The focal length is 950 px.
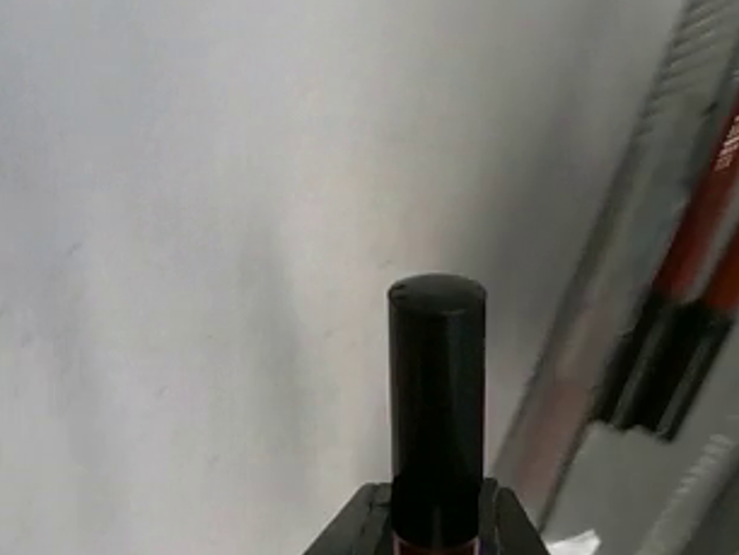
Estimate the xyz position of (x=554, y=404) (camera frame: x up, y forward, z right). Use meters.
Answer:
(-0.032, 0.237, 0.047)

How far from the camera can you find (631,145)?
0.31 meters

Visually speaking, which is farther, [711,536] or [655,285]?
[711,536]

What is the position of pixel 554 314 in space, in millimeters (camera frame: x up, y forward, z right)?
(-12, 311, 62)

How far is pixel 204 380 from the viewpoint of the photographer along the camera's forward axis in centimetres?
30.0

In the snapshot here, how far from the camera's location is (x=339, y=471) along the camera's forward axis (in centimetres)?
30.7

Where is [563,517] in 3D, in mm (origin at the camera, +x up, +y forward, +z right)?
(-83, 316, 67)

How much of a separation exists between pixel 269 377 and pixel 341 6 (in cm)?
11.5

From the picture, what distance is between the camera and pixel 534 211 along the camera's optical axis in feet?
1.01

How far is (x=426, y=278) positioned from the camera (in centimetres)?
13.7

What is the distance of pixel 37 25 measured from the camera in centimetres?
28.9

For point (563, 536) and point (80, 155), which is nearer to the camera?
point (80, 155)

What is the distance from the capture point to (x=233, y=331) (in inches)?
11.81

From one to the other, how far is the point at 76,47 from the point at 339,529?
0.21 m

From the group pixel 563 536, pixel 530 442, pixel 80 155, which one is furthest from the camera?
pixel 563 536

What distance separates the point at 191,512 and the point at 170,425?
2.9 cm

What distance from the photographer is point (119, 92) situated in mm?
292

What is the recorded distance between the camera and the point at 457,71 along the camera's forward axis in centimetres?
30.3

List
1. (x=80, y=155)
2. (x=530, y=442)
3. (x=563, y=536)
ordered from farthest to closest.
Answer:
(x=563, y=536) > (x=80, y=155) > (x=530, y=442)

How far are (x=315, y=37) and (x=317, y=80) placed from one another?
1.3 cm

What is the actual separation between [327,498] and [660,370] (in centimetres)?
12.0

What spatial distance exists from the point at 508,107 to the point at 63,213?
13.8cm
